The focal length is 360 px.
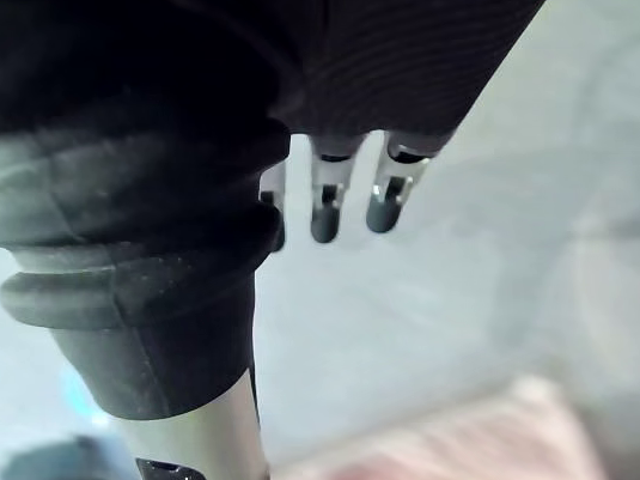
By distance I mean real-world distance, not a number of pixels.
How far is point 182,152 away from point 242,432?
0.067 meters

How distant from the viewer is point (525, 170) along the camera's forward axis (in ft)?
0.879

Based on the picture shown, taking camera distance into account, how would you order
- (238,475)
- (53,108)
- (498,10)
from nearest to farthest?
(53,108) → (498,10) → (238,475)

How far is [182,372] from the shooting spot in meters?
0.064

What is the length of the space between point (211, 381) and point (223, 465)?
1.16 inches

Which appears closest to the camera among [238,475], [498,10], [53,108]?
[53,108]

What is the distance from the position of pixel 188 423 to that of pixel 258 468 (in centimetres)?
3.9

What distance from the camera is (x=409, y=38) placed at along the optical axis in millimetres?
63

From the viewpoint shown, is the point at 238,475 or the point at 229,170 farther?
the point at 238,475

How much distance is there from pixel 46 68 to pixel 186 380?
0.171 feet

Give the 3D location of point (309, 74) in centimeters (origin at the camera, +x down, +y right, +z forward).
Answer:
(-3.0, -0.2, 6.7)

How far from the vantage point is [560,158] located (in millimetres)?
273

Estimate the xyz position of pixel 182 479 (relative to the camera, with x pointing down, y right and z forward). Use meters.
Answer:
(0.055, -0.031, 0.077)

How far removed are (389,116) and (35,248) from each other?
76 millimetres

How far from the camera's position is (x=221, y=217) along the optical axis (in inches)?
2.21

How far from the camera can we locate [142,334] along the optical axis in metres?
0.056

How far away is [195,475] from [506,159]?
0.267 m

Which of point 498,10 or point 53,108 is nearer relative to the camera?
point 53,108

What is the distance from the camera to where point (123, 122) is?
0.043 metres

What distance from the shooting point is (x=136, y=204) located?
47 millimetres

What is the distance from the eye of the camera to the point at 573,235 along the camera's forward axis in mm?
276

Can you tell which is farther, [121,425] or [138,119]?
[121,425]

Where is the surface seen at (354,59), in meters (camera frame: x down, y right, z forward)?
(-0.031, 0.006, 0.066)
